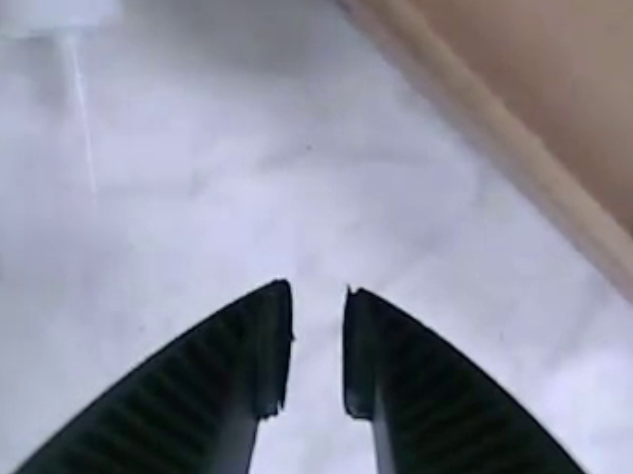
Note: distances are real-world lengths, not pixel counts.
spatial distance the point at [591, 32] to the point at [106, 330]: 12.4 centimeters
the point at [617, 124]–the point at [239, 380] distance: 10.8 centimeters
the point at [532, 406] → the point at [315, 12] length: 10.3 centimeters
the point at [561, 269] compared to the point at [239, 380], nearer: the point at [239, 380]
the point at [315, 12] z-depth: 17.8 centimeters
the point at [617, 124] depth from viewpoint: 17.9 centimeters
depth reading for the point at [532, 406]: 19.4 centimeters
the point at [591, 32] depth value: 17.6 centimeters
